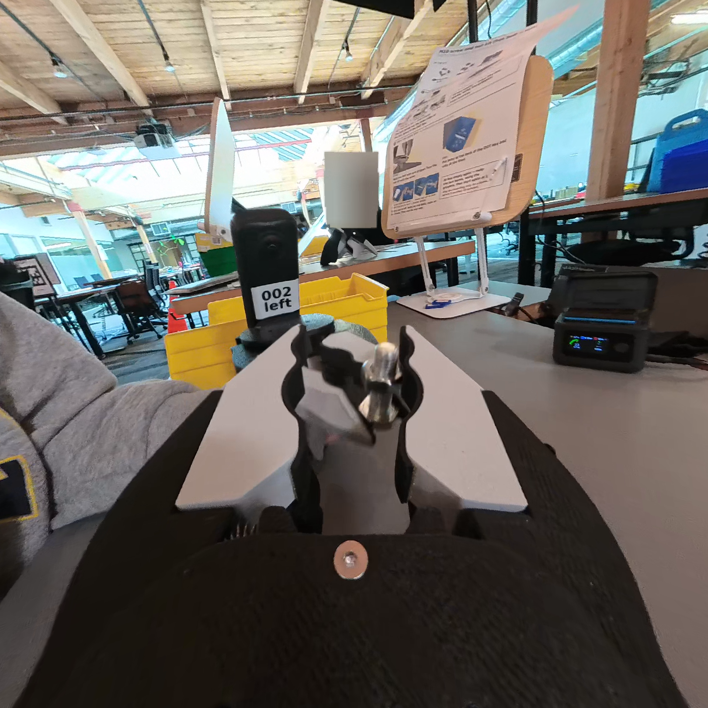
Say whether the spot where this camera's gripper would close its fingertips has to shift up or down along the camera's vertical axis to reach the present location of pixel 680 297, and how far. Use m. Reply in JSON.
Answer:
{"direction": "up", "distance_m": 0.056}

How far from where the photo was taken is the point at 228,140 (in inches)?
25.61

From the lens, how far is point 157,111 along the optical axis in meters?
4.672

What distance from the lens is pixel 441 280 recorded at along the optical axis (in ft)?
11.736

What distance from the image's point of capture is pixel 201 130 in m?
4.983

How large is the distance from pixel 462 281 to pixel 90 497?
3.835 metres

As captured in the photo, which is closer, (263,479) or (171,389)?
(263,479)

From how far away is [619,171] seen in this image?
7.111ft

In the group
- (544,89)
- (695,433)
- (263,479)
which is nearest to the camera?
(263,479)

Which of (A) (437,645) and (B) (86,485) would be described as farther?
(B) (86,485)

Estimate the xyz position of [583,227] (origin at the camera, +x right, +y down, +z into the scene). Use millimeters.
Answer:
(1251, -689, 1622)

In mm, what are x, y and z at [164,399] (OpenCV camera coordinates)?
(-171, 41, 267)

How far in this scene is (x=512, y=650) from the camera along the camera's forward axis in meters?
0.041

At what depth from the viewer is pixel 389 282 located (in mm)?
790

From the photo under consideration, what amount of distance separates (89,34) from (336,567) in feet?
17.339

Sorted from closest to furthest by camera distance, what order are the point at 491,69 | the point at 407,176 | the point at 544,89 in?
the point at 544,89 < the point at 491,69 < the point at 407,176

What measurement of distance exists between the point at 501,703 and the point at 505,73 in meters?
0.683

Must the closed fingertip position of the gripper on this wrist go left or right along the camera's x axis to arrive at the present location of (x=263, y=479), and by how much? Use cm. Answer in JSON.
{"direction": "left", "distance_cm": 2.0}

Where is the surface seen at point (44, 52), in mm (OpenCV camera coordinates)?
(-3529, -3432, 3382)

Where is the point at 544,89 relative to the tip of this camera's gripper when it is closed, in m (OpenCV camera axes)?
(0.278, -0.374, 0.280)

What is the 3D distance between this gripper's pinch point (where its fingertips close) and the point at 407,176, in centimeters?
61.7

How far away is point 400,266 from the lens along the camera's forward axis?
0.737m

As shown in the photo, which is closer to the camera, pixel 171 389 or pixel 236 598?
pixel 236 598

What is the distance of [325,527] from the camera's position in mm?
197

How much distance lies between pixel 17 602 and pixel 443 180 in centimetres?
73.2

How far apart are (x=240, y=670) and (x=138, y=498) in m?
0.041

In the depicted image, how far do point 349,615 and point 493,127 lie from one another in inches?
25.48
